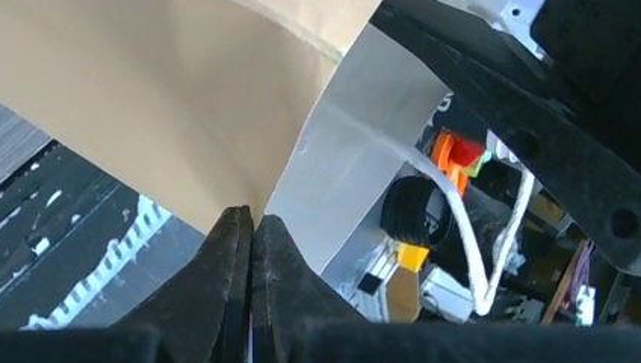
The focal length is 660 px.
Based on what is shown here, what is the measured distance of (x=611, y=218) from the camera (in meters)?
0.169

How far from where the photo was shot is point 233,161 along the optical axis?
12.3 centimetres

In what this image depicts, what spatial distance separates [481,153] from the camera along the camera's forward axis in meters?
0.951

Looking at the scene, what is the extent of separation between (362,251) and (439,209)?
0.385 feet

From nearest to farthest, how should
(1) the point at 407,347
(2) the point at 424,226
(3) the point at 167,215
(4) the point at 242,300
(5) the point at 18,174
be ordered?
1. (1) the point at 407,347
2. (4) the point at 242,300
3. (5) the point at 18,174
4. (3) the point at 167,215
5. (2) the point at 424,226

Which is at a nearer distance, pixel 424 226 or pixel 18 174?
pixel 18 174

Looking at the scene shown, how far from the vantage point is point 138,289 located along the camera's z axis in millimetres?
521

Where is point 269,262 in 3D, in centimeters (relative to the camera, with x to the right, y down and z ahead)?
(-0.8, 1.3, 10.3)

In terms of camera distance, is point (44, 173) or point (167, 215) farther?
point (167, 215)

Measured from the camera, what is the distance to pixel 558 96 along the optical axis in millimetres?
186

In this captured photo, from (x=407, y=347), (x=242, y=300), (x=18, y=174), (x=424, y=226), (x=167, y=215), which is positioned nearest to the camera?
(x=407, y=347)

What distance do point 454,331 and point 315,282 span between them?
6.2 cm

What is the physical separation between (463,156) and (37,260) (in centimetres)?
67.3

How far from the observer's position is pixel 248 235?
0.119 meters

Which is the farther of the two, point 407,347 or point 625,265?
point 625,265

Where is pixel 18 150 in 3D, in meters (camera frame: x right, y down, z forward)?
(-0.184, -0.019, 0.382)

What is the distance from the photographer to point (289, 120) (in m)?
0.108

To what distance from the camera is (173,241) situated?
1.770 feet

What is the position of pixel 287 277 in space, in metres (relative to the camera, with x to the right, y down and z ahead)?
(-0.005, 0.014, 0.096)

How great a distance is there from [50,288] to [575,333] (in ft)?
1.481

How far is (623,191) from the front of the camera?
0.545 feet

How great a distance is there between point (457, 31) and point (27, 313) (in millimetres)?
360

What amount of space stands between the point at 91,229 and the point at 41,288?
51mm
